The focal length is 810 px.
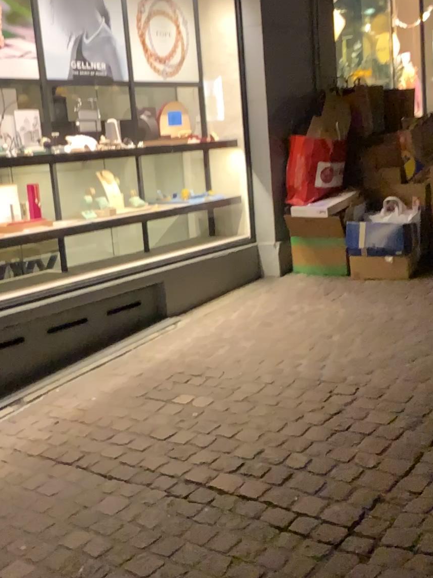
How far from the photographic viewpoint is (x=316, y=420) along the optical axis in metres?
3.32

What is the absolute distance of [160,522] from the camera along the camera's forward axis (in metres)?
2.69

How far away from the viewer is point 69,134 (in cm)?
476

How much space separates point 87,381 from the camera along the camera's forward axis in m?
4.04

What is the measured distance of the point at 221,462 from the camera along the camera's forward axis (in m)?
3.06

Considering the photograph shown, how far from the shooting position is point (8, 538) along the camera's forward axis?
2.68 meters

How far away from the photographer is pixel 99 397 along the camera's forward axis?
12.5 ft

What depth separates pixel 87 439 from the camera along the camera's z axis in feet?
11.1

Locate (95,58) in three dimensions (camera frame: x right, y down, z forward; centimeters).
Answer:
(-73, -140, 489)

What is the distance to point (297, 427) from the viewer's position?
129 inches

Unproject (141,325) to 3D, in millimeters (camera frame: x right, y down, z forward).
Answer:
(-458, 219, 4911)

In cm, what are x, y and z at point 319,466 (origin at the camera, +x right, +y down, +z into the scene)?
(37, 64, 295)
